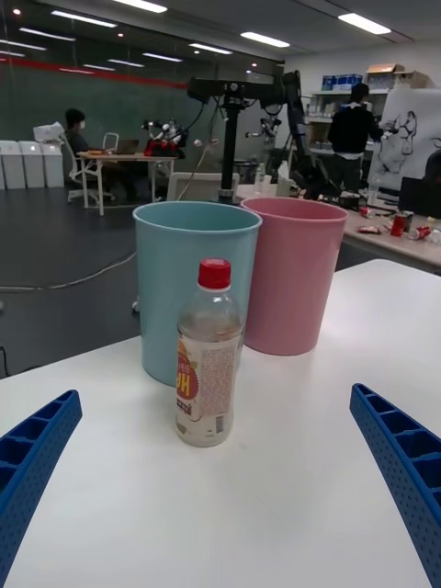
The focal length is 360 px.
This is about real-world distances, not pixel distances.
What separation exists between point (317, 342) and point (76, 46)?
7109 millimetres

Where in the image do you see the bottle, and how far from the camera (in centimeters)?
(208, 358), 35.4 centimeters

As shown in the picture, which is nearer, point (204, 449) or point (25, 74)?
point (204, 449)

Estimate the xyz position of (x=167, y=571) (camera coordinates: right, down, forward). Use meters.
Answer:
(-0.040, 0.219, 0.283)

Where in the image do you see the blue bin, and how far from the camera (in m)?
(184,276), 0.414 m

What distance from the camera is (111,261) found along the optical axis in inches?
129.78

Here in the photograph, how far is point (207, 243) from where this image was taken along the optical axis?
39.9 cm

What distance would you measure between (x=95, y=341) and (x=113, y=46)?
614.5 centimetres

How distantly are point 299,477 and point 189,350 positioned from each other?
0.571 ft

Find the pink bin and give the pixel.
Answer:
[296,272]

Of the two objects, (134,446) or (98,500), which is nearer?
(98,500)

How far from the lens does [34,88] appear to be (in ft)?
18.611

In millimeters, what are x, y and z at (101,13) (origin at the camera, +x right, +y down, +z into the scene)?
(-1819, -4388, 5541)

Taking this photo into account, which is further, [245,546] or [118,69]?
[118,69]

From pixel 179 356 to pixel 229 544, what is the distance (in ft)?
0.566

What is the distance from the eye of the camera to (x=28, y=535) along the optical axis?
1.006ft

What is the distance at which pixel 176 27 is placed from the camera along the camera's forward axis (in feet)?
19.865

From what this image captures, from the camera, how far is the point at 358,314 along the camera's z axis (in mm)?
733

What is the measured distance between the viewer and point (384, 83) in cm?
633.1

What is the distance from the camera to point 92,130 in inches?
247.73
